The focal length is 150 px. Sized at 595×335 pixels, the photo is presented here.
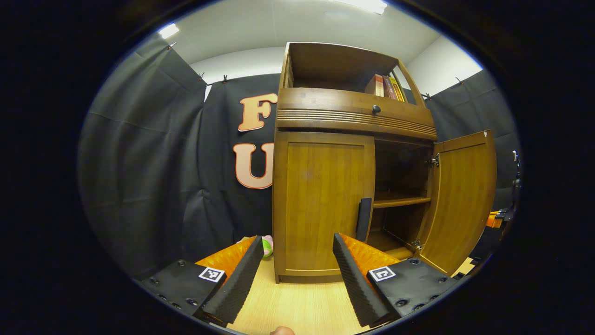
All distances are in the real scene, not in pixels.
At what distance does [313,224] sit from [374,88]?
717mm

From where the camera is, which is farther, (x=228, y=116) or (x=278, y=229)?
(x=228, y=116)

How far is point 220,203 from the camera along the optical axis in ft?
2.980

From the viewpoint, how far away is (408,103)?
0.359 meters

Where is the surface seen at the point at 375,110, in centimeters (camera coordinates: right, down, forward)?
(22.5, -19.0, 35.2)

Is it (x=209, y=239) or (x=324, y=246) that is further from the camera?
(x=209, y=239)

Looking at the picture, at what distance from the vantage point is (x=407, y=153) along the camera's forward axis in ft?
1.770

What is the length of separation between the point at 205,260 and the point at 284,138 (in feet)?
1.150

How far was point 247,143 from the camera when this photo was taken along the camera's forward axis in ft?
2.988

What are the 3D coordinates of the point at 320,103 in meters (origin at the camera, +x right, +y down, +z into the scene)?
(0.066, -0.211, 0.375)

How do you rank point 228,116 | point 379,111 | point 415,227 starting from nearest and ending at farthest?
point 379,111 < point 415,227 < point 228,116

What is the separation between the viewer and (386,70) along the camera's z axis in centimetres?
56.9

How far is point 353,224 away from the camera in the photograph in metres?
0.374

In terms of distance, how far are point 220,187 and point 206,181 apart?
0.376ft

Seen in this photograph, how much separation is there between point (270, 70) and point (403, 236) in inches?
61.46

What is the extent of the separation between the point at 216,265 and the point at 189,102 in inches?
42.10

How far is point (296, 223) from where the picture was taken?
0.377 m

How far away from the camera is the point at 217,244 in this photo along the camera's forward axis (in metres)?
0.818

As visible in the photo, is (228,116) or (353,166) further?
(228,116)

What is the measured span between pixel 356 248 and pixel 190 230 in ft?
3.112

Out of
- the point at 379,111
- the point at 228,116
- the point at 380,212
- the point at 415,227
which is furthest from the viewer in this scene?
the point at 228,116

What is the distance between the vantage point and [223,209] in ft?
3.015

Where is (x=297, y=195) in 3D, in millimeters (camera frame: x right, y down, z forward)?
(2, 75, 379)
